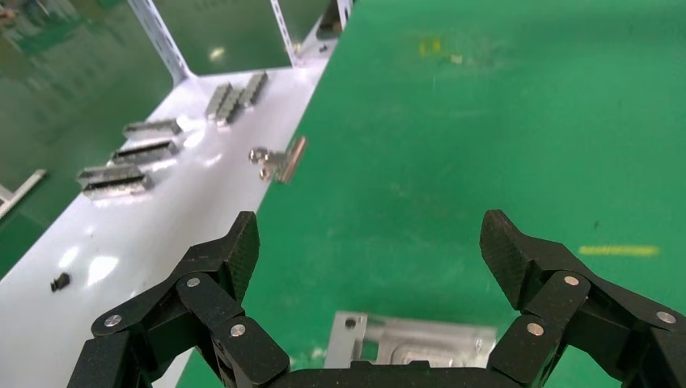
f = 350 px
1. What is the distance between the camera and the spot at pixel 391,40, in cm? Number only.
56.5
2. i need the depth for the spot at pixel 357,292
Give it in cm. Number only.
29.1
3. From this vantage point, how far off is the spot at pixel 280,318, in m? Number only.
0.289
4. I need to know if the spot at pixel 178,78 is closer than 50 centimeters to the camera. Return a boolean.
false
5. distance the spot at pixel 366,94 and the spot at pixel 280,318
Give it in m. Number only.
0.315
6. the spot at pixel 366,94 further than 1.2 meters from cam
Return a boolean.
false
